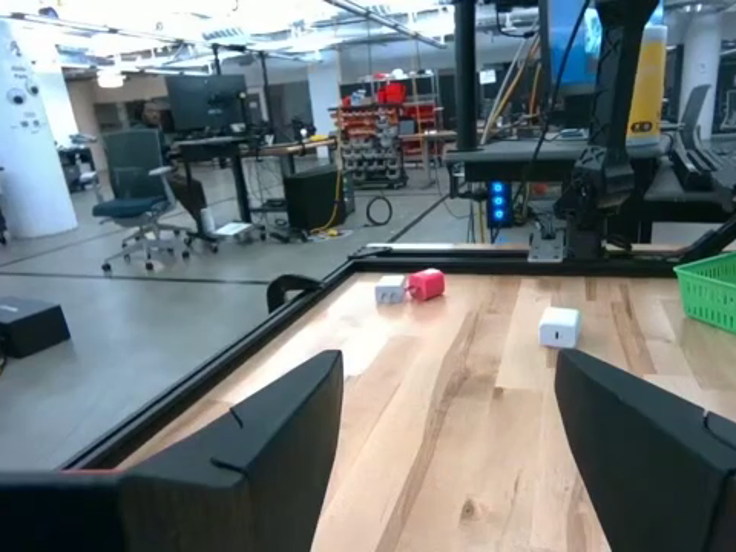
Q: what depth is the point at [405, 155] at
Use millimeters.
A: Approx. 5089 mm.
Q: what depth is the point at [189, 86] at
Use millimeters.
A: Approx. 3850 mm.
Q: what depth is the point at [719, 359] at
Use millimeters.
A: Approx. 448 mm.
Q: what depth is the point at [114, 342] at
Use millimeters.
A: Approx. 2848 mm.
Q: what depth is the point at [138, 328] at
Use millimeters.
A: Approx. 3009 mm.
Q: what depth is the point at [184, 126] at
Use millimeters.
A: Approx. 3854 mm.
